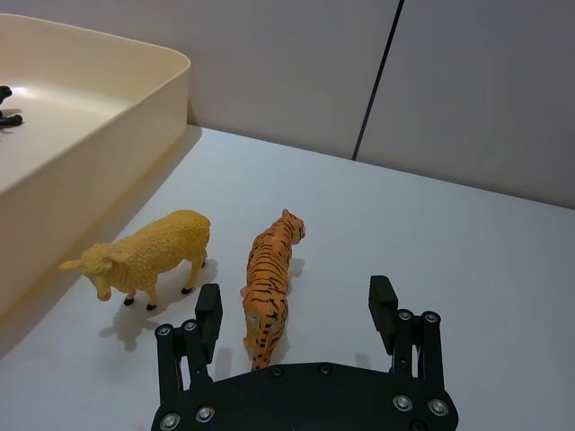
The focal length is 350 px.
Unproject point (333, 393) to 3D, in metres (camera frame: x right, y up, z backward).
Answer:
(0.013, -0.054, -0.107)

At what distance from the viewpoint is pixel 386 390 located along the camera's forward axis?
0.107 m

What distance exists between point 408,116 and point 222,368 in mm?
329

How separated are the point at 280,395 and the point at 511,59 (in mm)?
399

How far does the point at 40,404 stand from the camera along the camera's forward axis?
0.560 ft

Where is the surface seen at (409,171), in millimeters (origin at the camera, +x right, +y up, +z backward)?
(149, 54, -439)

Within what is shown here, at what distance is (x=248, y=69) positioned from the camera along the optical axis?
0.387 metres

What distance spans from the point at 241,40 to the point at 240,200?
174 millimetres

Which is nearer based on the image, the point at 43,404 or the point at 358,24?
the point at 43,404

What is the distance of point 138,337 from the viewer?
0.207m

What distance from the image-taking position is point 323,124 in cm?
41.6

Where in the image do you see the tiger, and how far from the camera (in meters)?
(270,286), 0.187 meters

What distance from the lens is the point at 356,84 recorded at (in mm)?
382

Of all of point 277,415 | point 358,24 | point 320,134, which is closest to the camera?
point 277,415

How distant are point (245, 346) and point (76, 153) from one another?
0.153 m

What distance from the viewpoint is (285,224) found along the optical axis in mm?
231

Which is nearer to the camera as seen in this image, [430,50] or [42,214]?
[42,214]

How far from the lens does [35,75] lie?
0.402m
